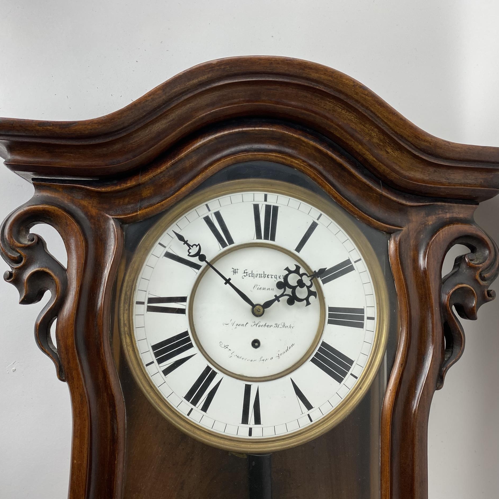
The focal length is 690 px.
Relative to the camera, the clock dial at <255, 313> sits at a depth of 19.7 inches.
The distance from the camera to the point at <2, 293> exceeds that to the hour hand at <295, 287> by 4.1 inches.
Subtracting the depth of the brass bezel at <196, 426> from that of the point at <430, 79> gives 7.2 inches.
